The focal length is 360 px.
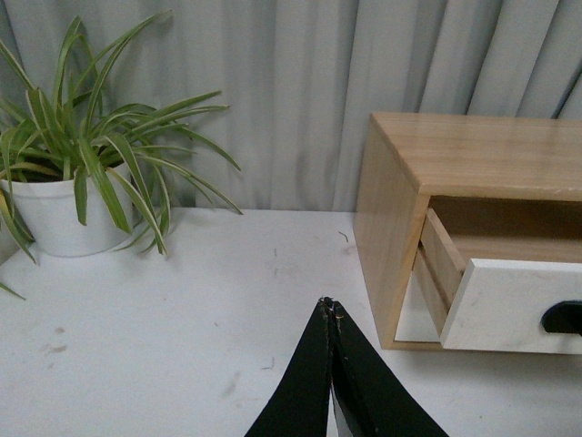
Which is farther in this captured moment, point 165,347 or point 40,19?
point 40,19

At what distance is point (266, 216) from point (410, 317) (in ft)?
1.15

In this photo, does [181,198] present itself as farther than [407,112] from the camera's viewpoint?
Yes

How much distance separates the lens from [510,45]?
501 millimetres

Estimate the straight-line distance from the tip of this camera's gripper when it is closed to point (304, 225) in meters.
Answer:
0.55

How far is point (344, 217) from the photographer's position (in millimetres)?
682

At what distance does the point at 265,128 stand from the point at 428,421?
583 mm

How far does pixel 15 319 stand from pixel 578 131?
0.76 meters

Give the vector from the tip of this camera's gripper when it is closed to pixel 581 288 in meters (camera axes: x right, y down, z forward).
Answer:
(0.178, 0.020, 0.129)

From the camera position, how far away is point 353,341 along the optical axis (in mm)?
80

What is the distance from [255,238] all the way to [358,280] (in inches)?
7.38

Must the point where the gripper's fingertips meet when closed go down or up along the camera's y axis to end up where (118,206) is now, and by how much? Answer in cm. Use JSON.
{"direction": "up", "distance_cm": 4.3}

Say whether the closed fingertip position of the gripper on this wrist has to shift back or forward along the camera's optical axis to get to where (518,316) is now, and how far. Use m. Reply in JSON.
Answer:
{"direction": "forward", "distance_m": 0.142}

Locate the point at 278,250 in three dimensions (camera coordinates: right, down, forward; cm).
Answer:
(-1.9, 4.3, 58.0)

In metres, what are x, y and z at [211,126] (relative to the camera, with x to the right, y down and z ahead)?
(-0.131, -0.161, 0.597)

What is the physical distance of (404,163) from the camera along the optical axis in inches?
13.96

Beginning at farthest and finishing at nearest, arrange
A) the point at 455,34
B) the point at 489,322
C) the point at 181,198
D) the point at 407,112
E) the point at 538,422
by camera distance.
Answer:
the point at 181,198
the point at 407,112
the point at 455,34
the point at 538,422
the point at 489,322

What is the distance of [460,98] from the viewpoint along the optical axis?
564 millimetres

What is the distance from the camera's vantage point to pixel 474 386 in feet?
1.25

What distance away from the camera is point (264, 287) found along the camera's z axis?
50.4 centimetres

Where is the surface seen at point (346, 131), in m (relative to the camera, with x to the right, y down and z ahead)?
(0.092, -0.151, 0.596)

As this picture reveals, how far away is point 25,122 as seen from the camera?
1.516 feet

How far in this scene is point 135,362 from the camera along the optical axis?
38.8cm

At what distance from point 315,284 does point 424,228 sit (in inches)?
8.82

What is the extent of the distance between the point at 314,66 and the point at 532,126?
32.0 cm

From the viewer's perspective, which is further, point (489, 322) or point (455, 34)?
point (455, 34)

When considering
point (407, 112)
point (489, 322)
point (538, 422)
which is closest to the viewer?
point (489, 322)
